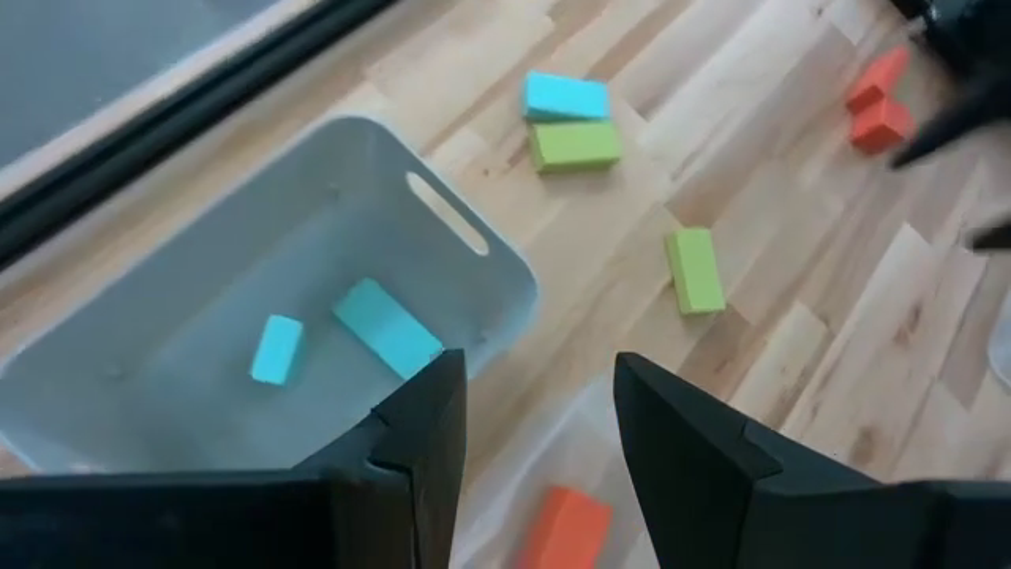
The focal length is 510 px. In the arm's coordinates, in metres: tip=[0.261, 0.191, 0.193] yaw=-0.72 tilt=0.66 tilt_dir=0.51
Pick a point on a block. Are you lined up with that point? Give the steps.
Block: pixel (387, 329)
Going straight down, the gripper lands at: (437, 411)
Offset right in the image ≈ -0.033 m
Offset up in the image ≈ 0.045 m
Image right, in the arm's axes = (cos(yaw), sin(yaw)) = (cos(-0.72), sin(-0.72)) = (0.752, -0.659)
Image up, in the arm's axes = (-sin(yaw), cos(yaw)) = (0.659, 0.752)
Move = offset right × image right + offset up × image up = -0.033 × (0.752, -0.659) + 0.045 × (0.659, 0.752) = (0.005, 0.056) m
Goal = tip + move = (0.261, 0.191) + (0.005, 0.056) = (0.266, 0.247) m
Length of the move = √(0.005² + 0.056²) = 0.056 m
Lined up (within 0.02 m)? 0.056 ≥ 0.02, so no
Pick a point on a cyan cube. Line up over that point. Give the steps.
Cyan cube: pixel (559, 97)
Going straight down, the gripper lands at: (437, 411)
Offset right in the image ≈ 0.076 m
Offset up in the image ≈ 0.217 m
Image right, in the arm's axes = (cos(yaw), sin(yaw)) = (cos(-0.72), sin(-0.72)) = (0.752, -0.659)
Image up, in the arm's axes = (-sin(yaw), cos(yaw)) = (0.659, 0.752)
Move = offset right × image right + offset up × image up = 0.076 × (0.752, -0.659) + 0.217 × (0.659, 0.752) = (0.200, 0.113) m
Goal = tip + move = (0.261, 0.191) + (0.200, 0.113) = (0.461, 0.304) m
Length of the move = √(0.200² + 0.113²) = 0.230 m
Lined up already (within 0.02 m)? 0.230 ≥ 0.02, so no
